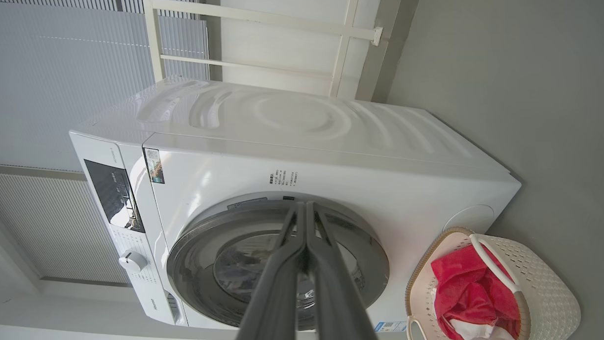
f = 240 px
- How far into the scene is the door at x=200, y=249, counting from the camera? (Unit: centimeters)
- Looks like 46.7 centimeters.
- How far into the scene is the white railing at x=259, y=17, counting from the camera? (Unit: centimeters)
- Looks like 111.7 centimeters.
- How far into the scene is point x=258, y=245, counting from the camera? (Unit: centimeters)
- Looks like 52.0 centimeters.
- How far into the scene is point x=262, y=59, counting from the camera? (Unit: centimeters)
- Looks like 128.0 centimeters.
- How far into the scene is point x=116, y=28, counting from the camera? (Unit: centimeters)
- Looks like 119.0 centimeters.
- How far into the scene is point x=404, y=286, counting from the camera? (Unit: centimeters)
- Looks like 61.8 centimeters.
